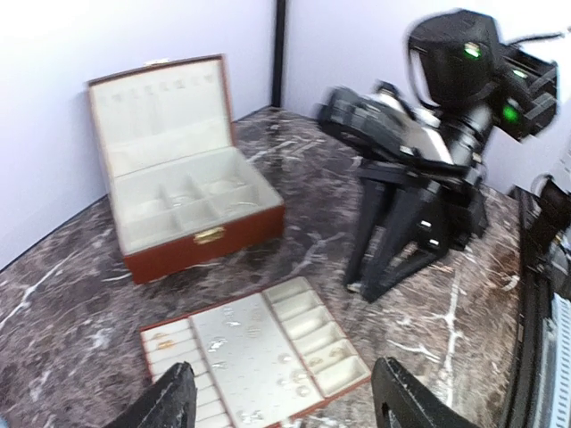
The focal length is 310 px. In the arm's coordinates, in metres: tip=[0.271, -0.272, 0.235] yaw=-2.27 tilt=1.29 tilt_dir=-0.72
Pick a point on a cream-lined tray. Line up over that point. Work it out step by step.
Cream-lined tray: at (270, 357)
Where the gripper would land: below the picture
Error right in the picture ≈ -0.003 m
Error up in the picture ≈ 0.093 m
Picture right, in the arm's axes = (cos(yaw), sin(yaw)) = (cos(-2.27), sin(-2.27)) = (-0.644, -0.765)
Picture up, in the arm's axes = (-sin(yaw), cos(yaw)) = (0.765, -0.644)
Move = error right × picture right + error up × picture up = -0.003 × (-0.644, -0.765) + 0.093 × (0.765, -0.644) = (0.073, -0.058) m
Target = tip + move = (0.271, -0.272) + (0.073, -0.058) = (0.344, -0.330) m
Distance to move = √(0.073² + (-0.058)²) = 0.093 m
Lined up before the move (within 0.02 m)? 0.093 ≥ 0.02, so no
